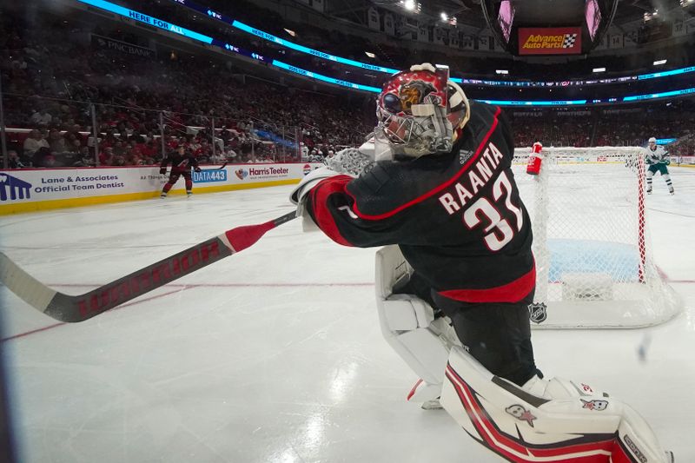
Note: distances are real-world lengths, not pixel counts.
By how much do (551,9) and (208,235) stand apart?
7935 mm

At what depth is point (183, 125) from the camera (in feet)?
33.8

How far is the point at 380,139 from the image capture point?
1.08 m

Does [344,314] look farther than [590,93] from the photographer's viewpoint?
No

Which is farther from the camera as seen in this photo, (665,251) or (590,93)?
(590,93)

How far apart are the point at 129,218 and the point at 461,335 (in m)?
6.07

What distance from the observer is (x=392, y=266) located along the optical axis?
1.28 meters

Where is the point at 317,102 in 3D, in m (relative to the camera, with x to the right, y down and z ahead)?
(-1.69, -7.30, 24.12)

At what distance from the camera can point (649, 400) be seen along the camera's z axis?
150cm

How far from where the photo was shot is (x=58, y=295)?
118 centimetres

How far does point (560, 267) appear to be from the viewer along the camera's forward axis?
3.15 metres

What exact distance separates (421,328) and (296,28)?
74.4ft

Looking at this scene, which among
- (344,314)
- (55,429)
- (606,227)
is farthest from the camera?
(606,227)

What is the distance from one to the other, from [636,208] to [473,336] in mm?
2238

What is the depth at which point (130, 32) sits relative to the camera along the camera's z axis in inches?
576

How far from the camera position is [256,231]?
1.25 meters

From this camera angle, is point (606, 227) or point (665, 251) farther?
point (606, 227)

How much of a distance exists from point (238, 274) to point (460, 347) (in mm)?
2437

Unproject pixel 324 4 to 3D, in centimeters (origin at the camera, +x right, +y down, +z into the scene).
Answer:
(-120, -1181, 2228)

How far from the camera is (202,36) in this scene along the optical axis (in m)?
16.3

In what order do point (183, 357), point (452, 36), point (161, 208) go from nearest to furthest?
point (183, 357) → point (161, 208) → point (452, 36)

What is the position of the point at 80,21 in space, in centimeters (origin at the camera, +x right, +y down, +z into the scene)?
(-820, -646, 1313)

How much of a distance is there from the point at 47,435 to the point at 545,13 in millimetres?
9898
